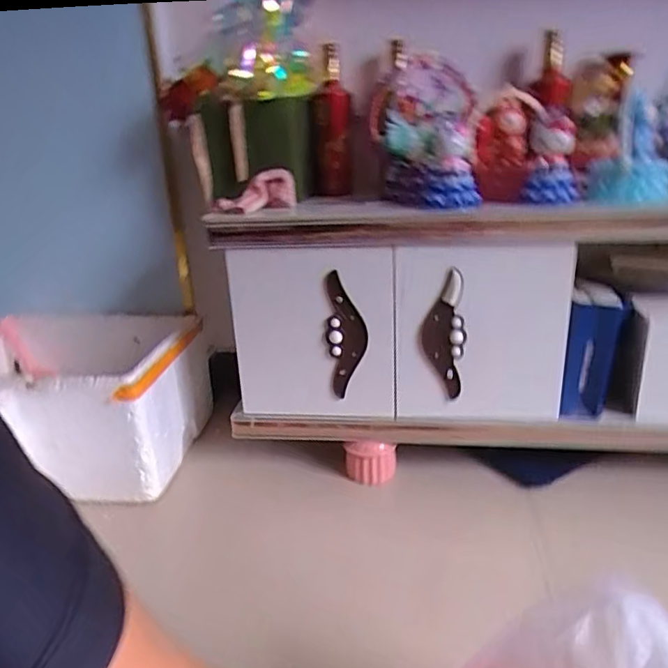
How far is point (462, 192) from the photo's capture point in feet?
2.54

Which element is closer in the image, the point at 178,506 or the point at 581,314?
the point at 581,314

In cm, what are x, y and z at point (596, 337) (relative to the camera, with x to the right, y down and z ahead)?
(40.5, 0.6, 86.4)

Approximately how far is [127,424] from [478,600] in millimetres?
648

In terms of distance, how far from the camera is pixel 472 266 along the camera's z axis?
2.678 ft

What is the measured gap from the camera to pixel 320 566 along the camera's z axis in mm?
1010

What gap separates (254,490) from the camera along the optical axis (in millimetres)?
1069

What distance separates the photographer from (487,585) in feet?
3.09

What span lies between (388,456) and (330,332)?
0.24 meters

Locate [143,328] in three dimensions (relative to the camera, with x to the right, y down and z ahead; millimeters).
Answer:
(-384, -11, 1128)

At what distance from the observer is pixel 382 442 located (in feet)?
3.09

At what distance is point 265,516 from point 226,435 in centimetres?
17.9

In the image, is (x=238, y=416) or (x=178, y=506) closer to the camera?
(x=238, y=416)

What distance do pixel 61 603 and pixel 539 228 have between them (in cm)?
72.8

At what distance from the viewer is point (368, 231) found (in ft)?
2.71

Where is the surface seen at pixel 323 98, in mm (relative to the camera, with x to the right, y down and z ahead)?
(-17, -404, 960)

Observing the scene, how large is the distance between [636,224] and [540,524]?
501mm

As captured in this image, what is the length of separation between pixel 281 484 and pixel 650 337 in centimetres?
67.7

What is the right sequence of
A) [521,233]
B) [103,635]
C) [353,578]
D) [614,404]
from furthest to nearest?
[353,578] > [614,404] > [521,233] > [103,635]

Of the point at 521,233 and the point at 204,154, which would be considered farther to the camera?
the point at 204,154

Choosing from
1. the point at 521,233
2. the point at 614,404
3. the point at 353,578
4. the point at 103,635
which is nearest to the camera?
the point at 103,635

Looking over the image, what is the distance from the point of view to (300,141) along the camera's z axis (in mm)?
951

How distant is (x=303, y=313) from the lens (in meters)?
0.88
